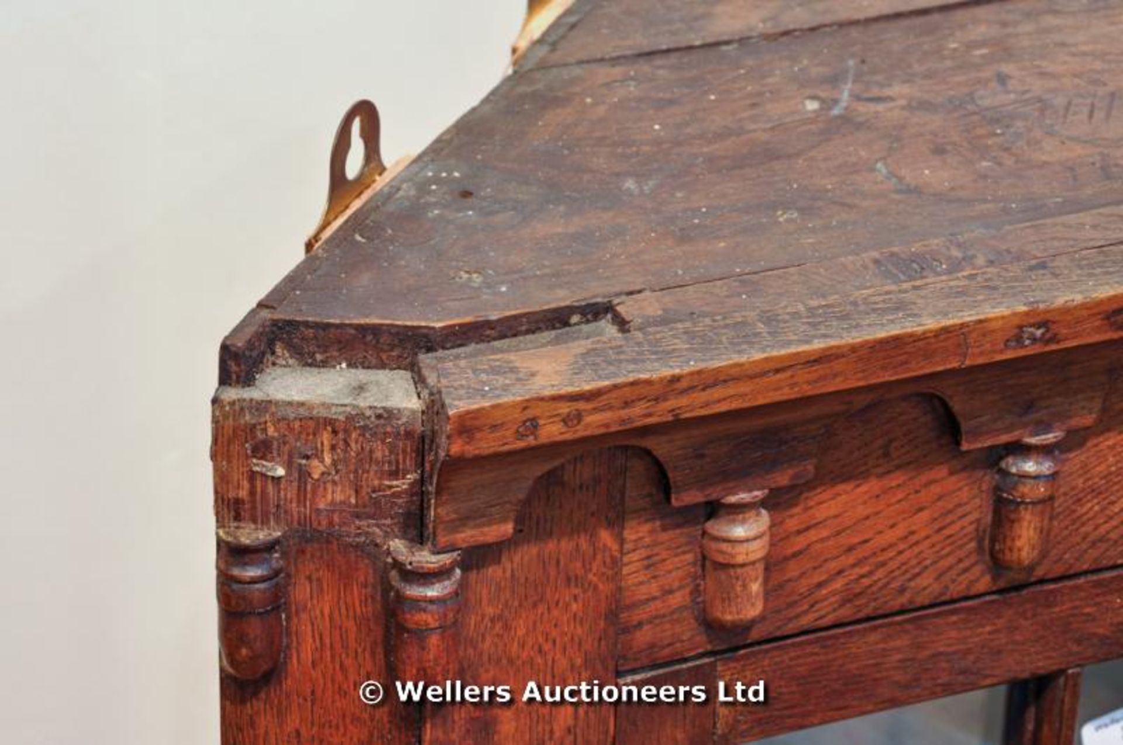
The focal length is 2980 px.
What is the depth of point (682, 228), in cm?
114.7
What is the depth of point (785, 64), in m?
1.255
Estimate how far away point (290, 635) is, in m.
1.097
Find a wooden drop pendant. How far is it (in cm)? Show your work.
Position in the image: (250, 600)
Endpoints: (248, 527), (251, 679)
Size in the image = √((251 - 248)² + (679 - 527)²) = 152 px
Physical size ≈ 5.5 cm
Depth = focal length · physical size / size in the image = 2980 · 5.5 / 152 = 107.8 cm
